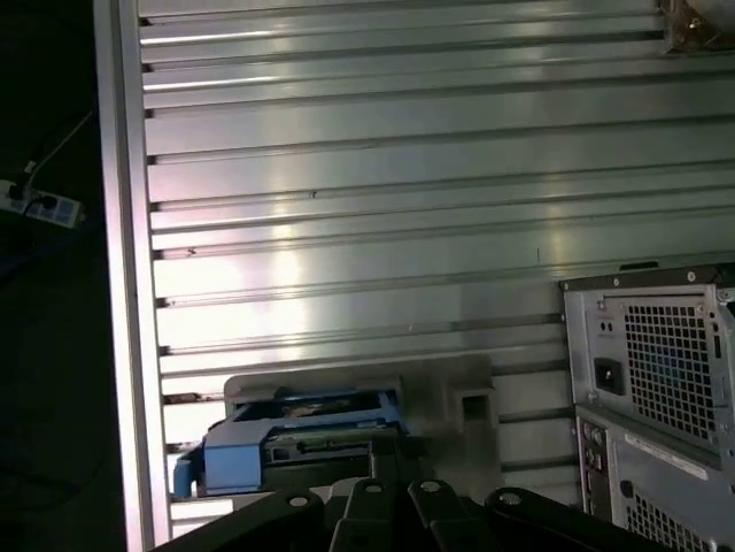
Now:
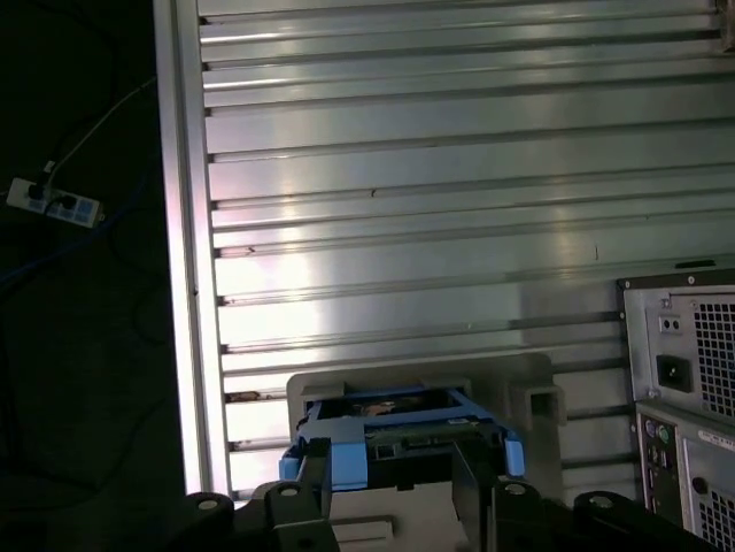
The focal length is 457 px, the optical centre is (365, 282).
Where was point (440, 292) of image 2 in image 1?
[379, 294]
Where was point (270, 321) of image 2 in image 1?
[209, 323]
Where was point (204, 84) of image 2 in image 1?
[145, 86]
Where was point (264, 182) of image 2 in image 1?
[204, 183]
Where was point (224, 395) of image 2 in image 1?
[162, 396]
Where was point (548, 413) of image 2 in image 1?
[485, 416]
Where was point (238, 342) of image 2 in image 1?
[179, 343]
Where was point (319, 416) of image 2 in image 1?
[237, 419]
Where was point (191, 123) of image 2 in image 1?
[131, 125]
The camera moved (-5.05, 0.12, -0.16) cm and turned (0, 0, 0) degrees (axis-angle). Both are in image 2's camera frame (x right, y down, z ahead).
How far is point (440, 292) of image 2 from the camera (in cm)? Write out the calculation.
Same point in image 1: (379, 294)
Lens distortion: small
Without the rotation = (379, 294) rotated by (0, 0, 0) degrees = (379, 294)
Disparity in x = 379 - 440 = -61 px
Pixels from centre = 379 - 365 = 14 px
Depth = (focal length * move right - pixels from centre * move ahead) / disparity = (457 * (-5.05) - 14 * (-0.16)) / (-61) = (-2307.85 - (-2.24)) / (-61) = -2305.61 / (-61) = 37.8 cm
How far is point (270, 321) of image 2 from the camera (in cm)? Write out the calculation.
Same point in image 1: (209, 323)
Lens distortion: small
Without the rotation = (209, 323) rotated by (0, 0, 0) degrees = (209, 323)
Disparity in x = 209 - 270 = -61 px
Pixels from centre = 209 - 365 = -156 px
Depth = (focal length * move right - pixels from centre * move ahead) / disparity = (457 * (-5.05) - (-156) * (-0.16)) / (-61) = (-2307.85 - 24.96) / (-61) = -2332.81 / (-61) = 38.2 cm
